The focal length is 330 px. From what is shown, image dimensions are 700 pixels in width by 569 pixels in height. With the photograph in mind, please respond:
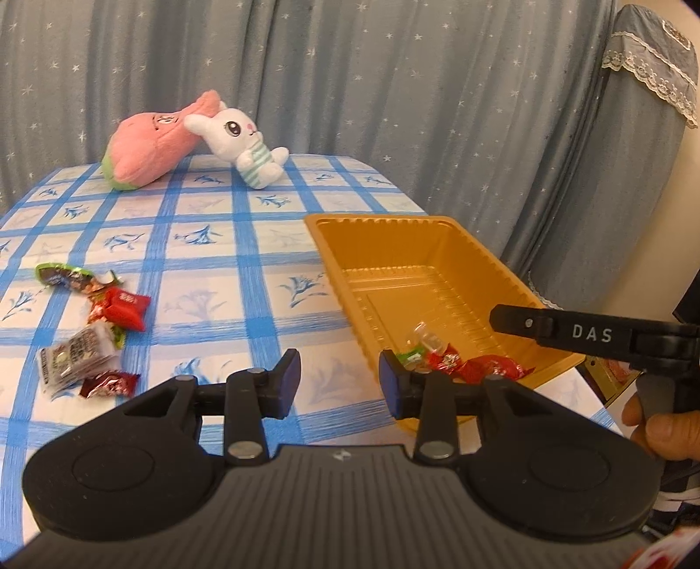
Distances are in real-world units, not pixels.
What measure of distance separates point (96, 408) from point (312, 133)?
2.483 ft

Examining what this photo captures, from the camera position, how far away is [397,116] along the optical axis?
2.671 feet

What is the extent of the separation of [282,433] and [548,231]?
53.12 inches

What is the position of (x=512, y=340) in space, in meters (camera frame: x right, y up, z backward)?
(0.186, -0.069, -0.316)

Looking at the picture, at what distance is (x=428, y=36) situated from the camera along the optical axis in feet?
2.197

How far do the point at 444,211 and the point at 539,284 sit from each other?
0.523m

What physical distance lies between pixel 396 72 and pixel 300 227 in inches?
22.99

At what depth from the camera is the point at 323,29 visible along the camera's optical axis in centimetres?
58.6

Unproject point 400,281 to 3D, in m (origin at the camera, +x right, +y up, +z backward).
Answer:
(0.073, -0.005, -0.400)

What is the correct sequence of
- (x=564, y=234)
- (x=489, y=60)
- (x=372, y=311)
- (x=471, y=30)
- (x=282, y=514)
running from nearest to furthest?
1. (x=282, y=514)
2. (x=372, y=311)
3. (x=471, y=30)
4. (x=489, y=60)
5. (x=564, y=234)

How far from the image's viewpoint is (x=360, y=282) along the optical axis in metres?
0.382

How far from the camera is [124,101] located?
55.9cm

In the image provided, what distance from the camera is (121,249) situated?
34.4 cm

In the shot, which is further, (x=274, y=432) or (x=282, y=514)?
(x=274, y=432)

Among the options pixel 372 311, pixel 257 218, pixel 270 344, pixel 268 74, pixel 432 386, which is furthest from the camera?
pixel 268 74

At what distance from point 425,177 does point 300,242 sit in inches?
27.84

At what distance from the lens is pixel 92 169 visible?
0.545 metres

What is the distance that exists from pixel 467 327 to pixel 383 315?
0.101 meters

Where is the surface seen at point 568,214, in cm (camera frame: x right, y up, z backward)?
(87.1, 24.1, -101.8)

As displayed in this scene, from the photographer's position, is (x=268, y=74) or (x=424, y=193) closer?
(x=268, y=74)

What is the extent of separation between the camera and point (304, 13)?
55.5cm

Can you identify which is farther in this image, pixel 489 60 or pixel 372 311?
pixel 489 60

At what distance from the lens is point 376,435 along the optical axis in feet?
0.754
